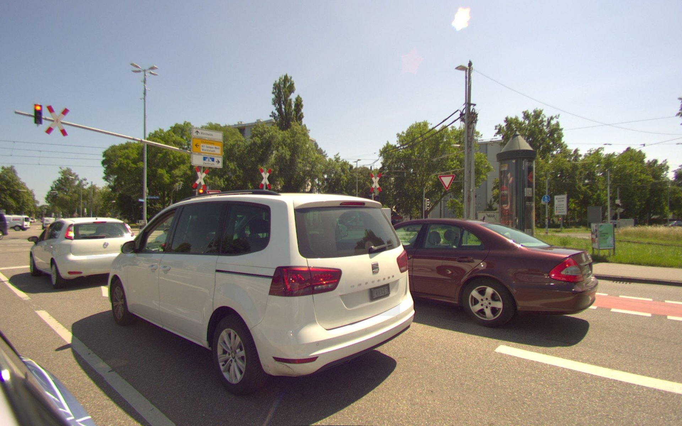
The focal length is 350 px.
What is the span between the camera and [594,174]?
250 ft

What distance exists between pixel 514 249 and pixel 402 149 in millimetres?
61426

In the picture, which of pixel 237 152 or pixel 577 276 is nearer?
pixel 577 276

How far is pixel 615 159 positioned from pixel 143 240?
9634 centimetres

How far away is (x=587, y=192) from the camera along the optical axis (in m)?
73.8

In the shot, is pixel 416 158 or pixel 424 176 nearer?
pixel 416 158

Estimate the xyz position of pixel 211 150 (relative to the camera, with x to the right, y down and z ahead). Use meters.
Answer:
(-7.38, -3.52, 20.99)

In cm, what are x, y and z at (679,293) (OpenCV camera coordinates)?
(712, 165, 734)

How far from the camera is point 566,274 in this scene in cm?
425

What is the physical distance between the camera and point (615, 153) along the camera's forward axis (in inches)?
3014

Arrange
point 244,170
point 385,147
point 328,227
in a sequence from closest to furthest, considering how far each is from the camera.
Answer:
point 328,227
point 244,170
point 385,147

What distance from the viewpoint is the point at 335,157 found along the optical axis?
61.7 m

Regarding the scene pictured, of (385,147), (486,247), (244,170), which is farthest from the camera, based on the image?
(385,147)

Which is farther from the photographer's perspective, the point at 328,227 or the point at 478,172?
the point at 478,172

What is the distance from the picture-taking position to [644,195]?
77896 millimetres

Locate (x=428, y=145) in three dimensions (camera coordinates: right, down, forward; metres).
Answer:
(18.23, -12.56, 69.42)

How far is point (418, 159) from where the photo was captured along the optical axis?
197 feet

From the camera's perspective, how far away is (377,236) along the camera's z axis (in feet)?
10.4

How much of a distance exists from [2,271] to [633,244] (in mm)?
22748

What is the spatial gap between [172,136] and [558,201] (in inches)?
2295

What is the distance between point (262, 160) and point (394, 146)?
86.9 feet

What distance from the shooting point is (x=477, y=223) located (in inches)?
208

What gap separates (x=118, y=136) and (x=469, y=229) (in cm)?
1839
